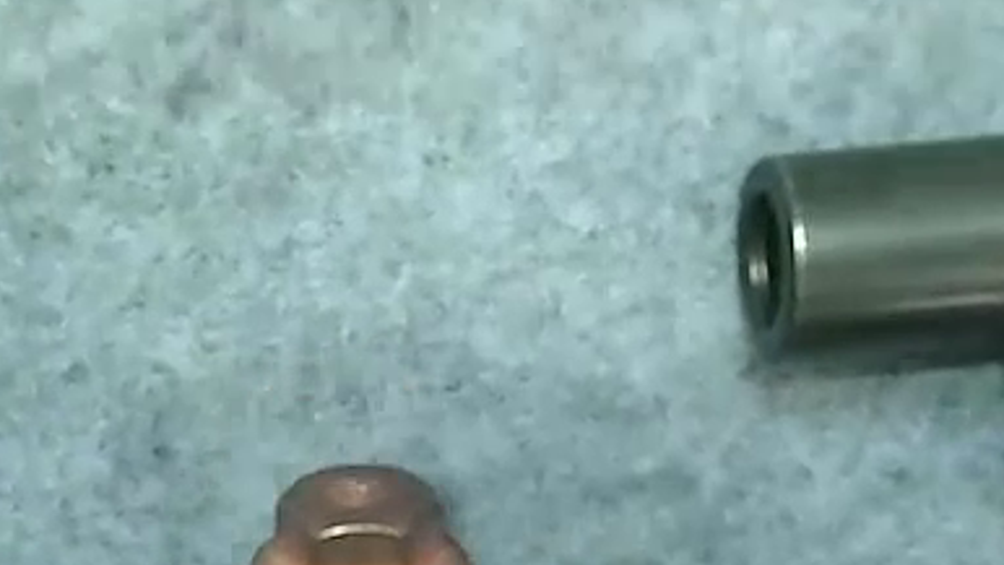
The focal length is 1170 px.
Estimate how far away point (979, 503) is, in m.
0.12
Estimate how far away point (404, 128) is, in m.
0.11
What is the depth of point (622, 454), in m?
0.12
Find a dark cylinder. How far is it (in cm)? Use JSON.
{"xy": [997, 246], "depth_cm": 9.2}
